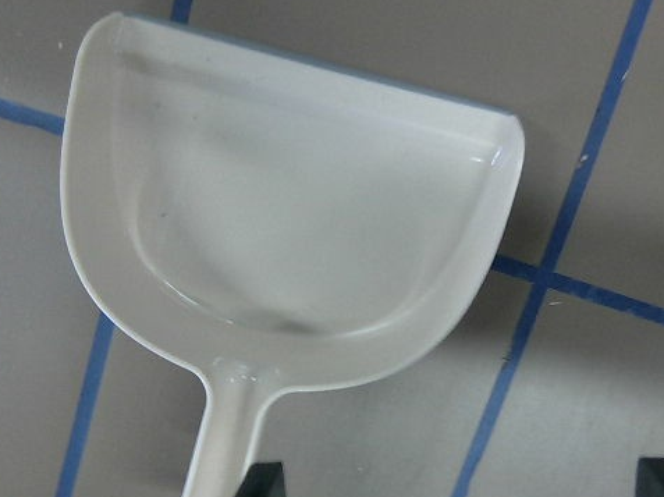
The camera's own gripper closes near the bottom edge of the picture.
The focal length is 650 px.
**I'm aiming for the dustpan handle near (240, 397): left or right from here?
A) left
B) right**
A) left

**In the direction the fingers point, how far is the dustpan handle near (240, 397) ahead of the jaws?
A) 16.7 cm
B) 7.6 cm**
A) 16.7 cm

